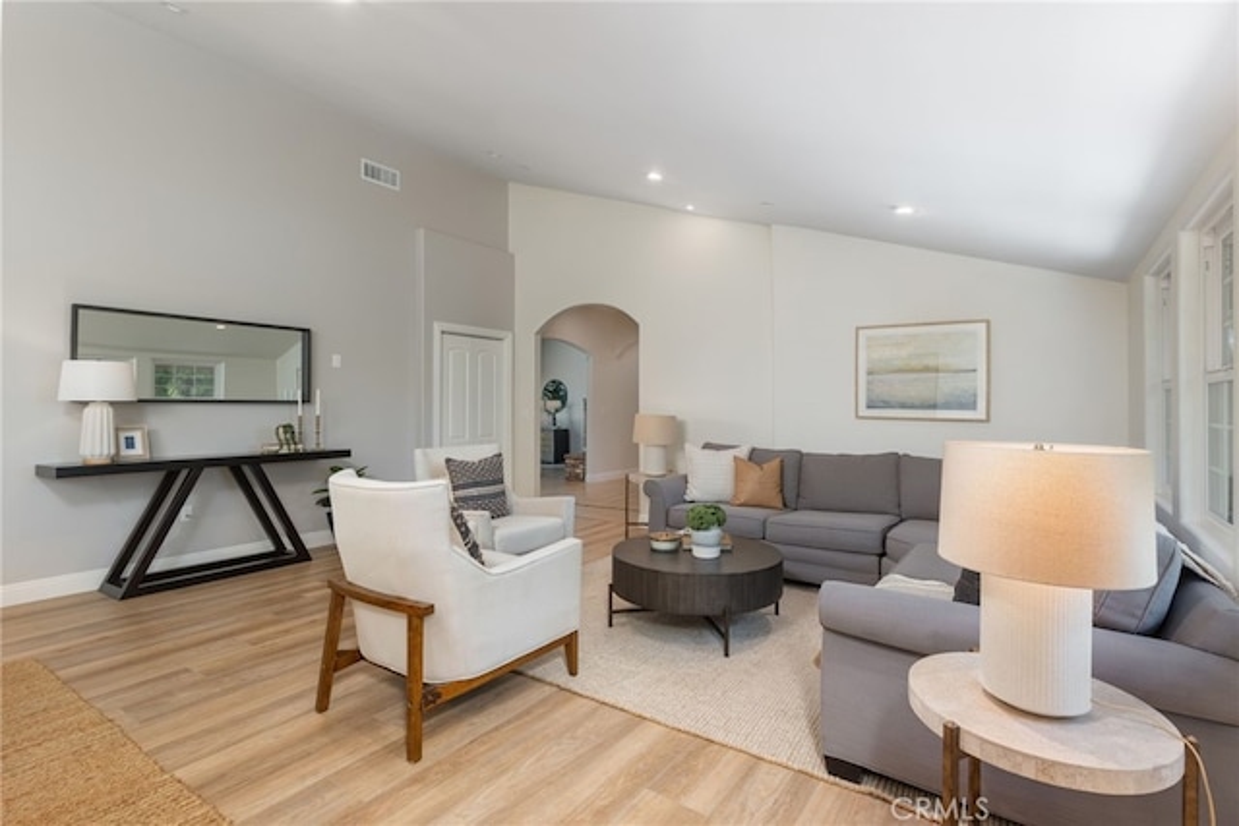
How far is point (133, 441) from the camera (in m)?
4.066
